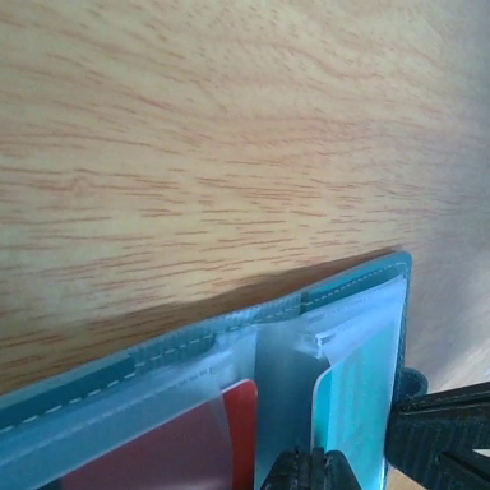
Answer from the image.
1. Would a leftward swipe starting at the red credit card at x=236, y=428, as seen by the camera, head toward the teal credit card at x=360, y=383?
no
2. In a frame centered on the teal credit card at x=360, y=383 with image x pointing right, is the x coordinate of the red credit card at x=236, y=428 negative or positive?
negative
